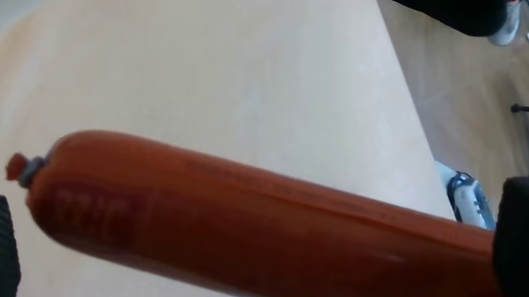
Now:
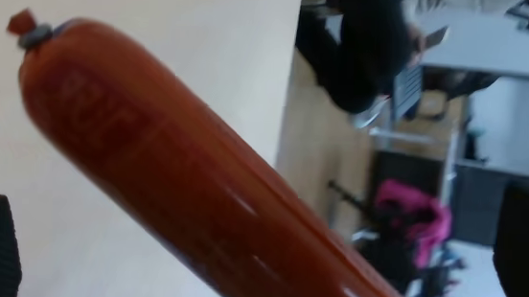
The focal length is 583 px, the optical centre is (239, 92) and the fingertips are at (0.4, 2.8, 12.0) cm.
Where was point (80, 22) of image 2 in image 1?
[61, 142]
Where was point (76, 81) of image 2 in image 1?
[64, 199]
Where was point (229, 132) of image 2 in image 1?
[244, 172]
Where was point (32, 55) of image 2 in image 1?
[28, 191]
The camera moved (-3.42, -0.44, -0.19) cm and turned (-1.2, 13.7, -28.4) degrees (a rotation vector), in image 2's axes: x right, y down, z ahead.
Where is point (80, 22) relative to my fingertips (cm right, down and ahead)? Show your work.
Match in image 1: (61, 142)
Lens distortion: small
Corrected for the turn = (61, 142) rotated by (1.2, -13.7, 28.4) degrees = (-101, -2)
Shift in x = -101 - 80 = -181 px
Pixels from centre = -101 - 239 = -340 px
Depth = (focal length * move right - pixels from centre * move ahead) / shift = (583 * (-3.42) - (-340) * (-0.19)) / (-181) = (-1993.86 - 64.6) / (-181) = -2058.46 / (-181) = 11.4 cm
Right of the camera = (x - centre x) * depth / focal length = (80 - 239) * 11.4 / 583 = -3.1 cm
Down from the camera = (y - centre y) * depth / focal length = (22 - 92) * 11.4 / 583 = -1.4 cm
From the fingertips = (right, down, depth) - fingertips = (-3.1, -1.4, 11.4) - (0.4, 2.8, 12.0) = (-3.5, -4.2, -0.6) cm
Between the fingers? no
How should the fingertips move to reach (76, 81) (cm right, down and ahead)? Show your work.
Match in image 1: (64, 199)
Lens distortion: small
Corrected for the turn = (64, 199) rotated by (1.2, -13.7, 28.4) degrees = (-129, 55)
Shift in x = -129 - 76 = -205 px
Pixels from centre = -129 - 239 = -368 px
Depth = (focal length * move right - pixels from centre * move ahead) / shift = (583 * (-3.42) - (-368) * (-0.19)) / (-205) = (-1993.86 - 69.92) / (-205) = -2063.78 / (-205) = 10.1 cm
Right of the camera = (x - centre x) * depth / focal length = (76 - 239) * 10.1 / 583 = -2.8 cm
Down from the camera = (y - centre y) * depth / focal length = (81 - 92) * 10.1 / 583 = -0.2 cm
From the fingertips = (right, down, depth) - fingertips = (-2.8, -0.2, 10.1) - (0.4, 2.8, 12.0) = (-3.2, -3.0, -1.9) cm
Between the fingers? no
